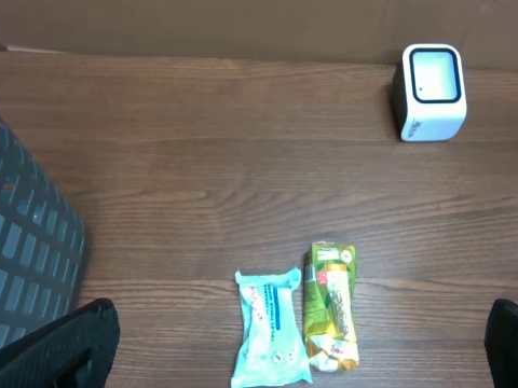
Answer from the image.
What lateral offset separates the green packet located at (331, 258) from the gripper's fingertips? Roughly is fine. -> Right 4 cm.
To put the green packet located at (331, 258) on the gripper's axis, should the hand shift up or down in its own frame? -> Down.
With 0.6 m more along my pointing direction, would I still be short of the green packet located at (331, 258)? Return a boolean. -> False
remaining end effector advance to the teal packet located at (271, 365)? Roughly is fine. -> ~18 cm.
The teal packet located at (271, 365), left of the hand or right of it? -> Left.
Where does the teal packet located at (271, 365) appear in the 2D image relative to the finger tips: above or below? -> Below.
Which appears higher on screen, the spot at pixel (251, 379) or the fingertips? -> The fingertips.
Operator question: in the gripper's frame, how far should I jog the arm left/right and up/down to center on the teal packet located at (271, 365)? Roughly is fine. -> Left 3 cm, down 25 cm.
